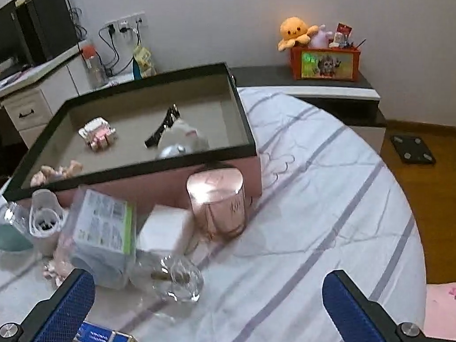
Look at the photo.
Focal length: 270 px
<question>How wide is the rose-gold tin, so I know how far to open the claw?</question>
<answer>4.1 centimetres</answer>
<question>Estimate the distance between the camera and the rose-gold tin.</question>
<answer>20.9 centimetres</answer>
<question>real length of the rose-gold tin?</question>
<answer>5.8 centimetres</answer>
